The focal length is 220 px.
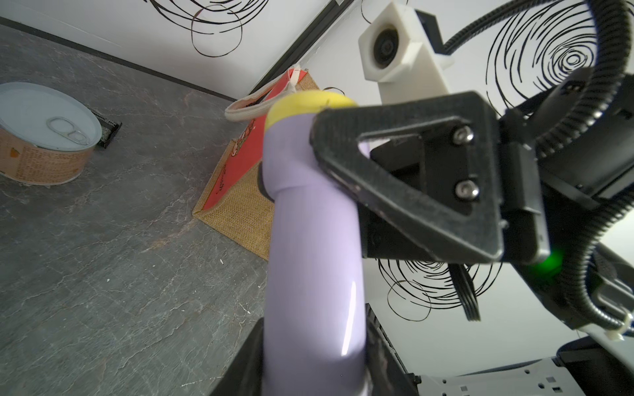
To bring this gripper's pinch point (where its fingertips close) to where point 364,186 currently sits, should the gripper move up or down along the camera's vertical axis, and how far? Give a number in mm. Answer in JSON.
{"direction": "up", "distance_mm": 55}

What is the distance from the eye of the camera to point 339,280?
0.235 feet

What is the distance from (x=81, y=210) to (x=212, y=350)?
225 millimetres

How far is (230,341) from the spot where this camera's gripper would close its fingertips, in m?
0.288

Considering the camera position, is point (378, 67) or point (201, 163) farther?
point (201, 163)

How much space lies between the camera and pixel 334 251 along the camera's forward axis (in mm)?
73

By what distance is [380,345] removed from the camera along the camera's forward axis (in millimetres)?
74

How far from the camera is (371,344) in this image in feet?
0.253

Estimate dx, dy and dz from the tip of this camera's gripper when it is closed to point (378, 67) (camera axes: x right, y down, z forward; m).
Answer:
(0.041, -0.131, 0.048)

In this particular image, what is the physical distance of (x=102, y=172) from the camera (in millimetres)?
293

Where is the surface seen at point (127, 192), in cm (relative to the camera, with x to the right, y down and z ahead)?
(-25.8, -1.0, 30.5)

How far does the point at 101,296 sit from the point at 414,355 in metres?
0.770

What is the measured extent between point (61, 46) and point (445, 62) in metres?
0.518

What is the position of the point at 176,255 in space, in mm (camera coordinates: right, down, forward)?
(-197, 74, 316)

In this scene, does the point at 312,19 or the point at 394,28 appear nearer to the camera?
the point at 394,28

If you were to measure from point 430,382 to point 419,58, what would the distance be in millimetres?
442

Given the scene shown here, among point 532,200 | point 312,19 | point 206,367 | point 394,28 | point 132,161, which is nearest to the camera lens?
point 532,200

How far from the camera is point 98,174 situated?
0.288 m

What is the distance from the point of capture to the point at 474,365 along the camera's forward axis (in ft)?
2.017

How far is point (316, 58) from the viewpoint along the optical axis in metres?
0.658

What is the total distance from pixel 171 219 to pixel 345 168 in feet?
1.136

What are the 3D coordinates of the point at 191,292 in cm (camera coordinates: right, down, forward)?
(-17.1, 11.9, 30.7)

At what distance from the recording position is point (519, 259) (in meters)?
0.092

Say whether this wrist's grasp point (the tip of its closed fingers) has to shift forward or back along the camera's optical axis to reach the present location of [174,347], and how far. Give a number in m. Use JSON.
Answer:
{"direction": "forward", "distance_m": 0.168}

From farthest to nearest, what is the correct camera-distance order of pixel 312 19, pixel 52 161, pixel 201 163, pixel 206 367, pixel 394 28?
pixel 312 19, pixel 201 163, pixel 206 367, pixel 52 161, pixel 394 28

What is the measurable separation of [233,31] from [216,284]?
52.5cm

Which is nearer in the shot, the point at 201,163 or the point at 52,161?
the point at 52,161
